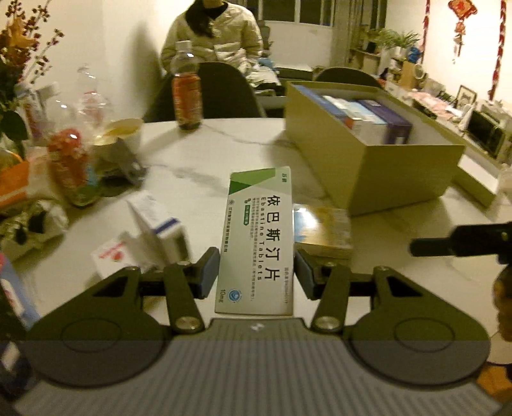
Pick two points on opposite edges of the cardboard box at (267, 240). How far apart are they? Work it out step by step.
Physical span: about 4.4 cm
Endpoints: (223, 240), (293, 241)
Span in pixels = sqrt((293 - 223)^2 + (241 - 240)^2) = 70 px
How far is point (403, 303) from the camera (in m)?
0.060
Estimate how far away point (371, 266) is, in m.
0.251
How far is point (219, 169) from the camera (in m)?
0.393
